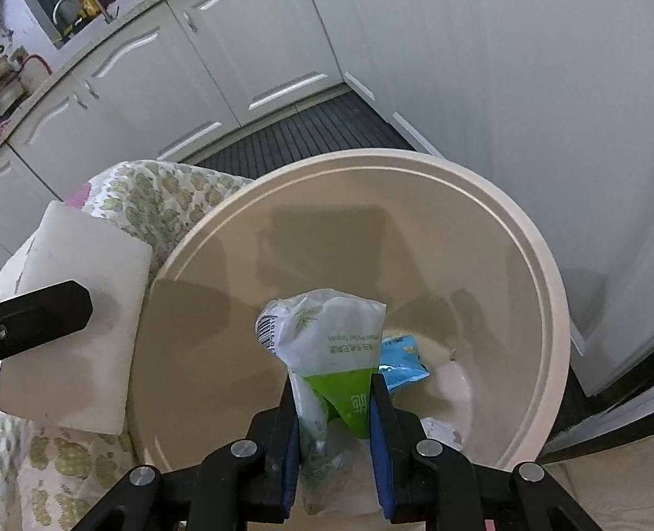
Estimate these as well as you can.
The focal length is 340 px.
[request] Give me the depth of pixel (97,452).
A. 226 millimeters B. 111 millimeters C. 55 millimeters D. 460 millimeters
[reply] B.
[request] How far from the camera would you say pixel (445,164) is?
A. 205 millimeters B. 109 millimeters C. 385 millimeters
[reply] A.
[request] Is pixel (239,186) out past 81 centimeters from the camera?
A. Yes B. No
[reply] B.
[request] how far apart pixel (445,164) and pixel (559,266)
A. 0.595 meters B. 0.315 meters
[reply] B.
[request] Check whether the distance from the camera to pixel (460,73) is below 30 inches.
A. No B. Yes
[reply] B.
